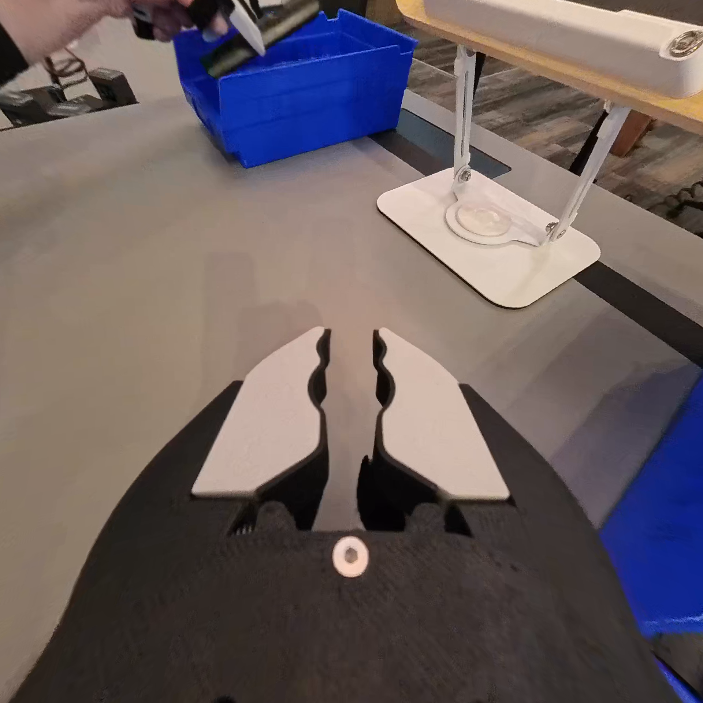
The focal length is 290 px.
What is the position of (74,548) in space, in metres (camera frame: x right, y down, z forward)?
(-0.170, 0.121, 0.181)

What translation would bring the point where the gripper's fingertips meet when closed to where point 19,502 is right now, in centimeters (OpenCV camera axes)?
(-21.8, 10.8, 5.0)

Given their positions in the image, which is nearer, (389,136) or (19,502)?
(19,502)

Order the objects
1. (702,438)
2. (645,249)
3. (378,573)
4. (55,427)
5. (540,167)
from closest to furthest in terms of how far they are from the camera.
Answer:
(378,573) < (702,438) < (55,427) < (645,249) < (540,167)

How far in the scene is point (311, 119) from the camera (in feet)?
1.303

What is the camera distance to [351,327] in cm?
27.2

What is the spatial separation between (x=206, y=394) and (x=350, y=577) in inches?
8.73

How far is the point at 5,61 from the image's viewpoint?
0.943ft

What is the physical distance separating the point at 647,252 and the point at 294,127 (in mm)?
454

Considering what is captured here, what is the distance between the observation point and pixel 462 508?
0.061m

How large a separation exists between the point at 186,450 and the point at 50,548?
206 mm

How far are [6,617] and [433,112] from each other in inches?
29.84

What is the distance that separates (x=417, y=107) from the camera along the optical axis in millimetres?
537

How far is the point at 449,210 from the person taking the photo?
0.355m

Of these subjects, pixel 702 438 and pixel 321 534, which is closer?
pixel 321 534

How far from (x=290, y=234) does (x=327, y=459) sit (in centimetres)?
31.9

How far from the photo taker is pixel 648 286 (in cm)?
30.2

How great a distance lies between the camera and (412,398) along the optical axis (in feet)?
0.290

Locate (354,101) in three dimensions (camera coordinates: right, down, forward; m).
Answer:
(0.004, -0.352, 0.416)

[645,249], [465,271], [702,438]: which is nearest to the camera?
[702,438]

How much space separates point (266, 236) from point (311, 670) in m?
0.361

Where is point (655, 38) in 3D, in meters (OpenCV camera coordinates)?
(0.155, -0.159, 0.150)

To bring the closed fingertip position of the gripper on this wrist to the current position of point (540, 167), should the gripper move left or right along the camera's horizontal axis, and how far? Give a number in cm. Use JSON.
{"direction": "right", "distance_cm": 27.4}

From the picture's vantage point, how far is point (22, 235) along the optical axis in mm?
338

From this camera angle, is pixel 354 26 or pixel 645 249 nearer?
pixel 645 249

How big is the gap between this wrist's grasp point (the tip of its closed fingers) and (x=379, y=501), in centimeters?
12.1

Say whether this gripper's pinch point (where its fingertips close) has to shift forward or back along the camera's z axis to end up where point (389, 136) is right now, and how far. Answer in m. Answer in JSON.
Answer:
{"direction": "forward", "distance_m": 0.332}
